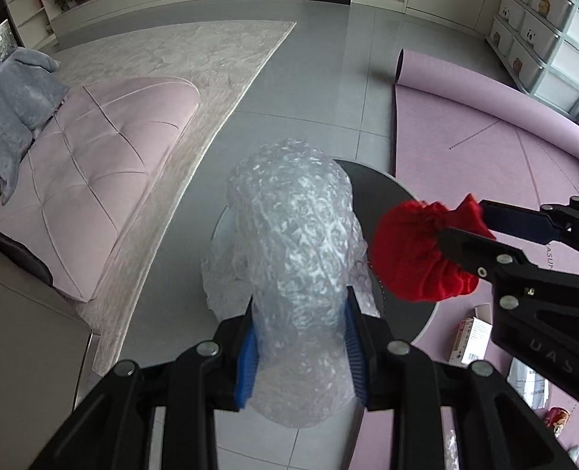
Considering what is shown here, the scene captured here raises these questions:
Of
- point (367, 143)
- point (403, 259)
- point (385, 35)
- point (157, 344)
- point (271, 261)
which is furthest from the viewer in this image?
point (385, 35)

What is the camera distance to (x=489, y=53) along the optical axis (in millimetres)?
1016

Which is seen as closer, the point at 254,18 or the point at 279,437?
the point at 279,437

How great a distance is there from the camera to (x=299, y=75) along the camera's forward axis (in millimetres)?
820

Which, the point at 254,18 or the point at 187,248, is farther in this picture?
the point at 254,18

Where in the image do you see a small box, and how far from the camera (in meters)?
(468, 337), 0.409 meters

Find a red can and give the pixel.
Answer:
(557, 420)

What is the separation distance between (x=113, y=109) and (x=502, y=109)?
3.914 ft

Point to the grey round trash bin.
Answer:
(403, 317)

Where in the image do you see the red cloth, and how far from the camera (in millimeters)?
[417, 259], 159 millimeters

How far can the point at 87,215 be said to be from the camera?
48.9 centimetres

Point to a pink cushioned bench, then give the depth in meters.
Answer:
(86,186), 0.518 meters

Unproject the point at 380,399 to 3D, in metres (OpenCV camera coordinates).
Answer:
(0.023, 0.043, 0.062)

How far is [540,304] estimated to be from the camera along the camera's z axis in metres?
0.066

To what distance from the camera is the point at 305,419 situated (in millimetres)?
117

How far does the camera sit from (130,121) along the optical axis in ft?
1.968

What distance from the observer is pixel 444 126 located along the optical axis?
27.53 inches

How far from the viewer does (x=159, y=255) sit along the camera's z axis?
555mm

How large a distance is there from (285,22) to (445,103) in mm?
823

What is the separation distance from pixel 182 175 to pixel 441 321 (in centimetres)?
65.2

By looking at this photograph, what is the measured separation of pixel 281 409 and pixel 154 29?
5.753ft

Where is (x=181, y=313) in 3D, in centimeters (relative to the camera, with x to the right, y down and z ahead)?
(-21.0, 15.2, 50.3)
